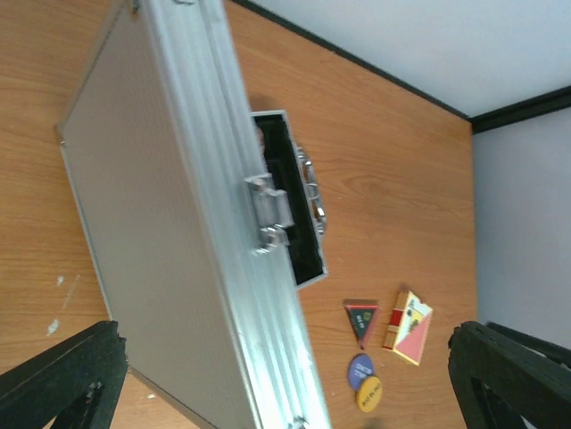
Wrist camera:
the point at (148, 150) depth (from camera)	15.1 cm
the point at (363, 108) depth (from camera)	53.8 cm
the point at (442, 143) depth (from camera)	65.3 cm
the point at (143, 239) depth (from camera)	18.3 cm
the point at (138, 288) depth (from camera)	20.9 cm
